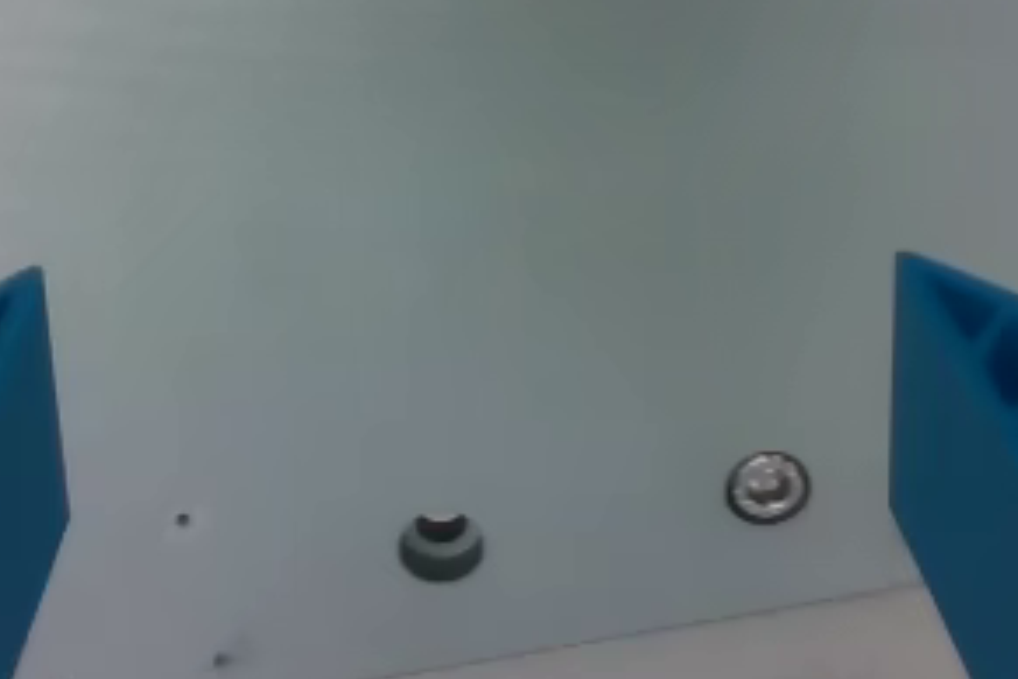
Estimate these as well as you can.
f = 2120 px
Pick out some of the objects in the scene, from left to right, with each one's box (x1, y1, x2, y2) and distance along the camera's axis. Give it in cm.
grey rubber grommet: [399, 514, 483, 584], 45.2 cm
metal screw: [728, 452, 812, 525], 44.8 cm

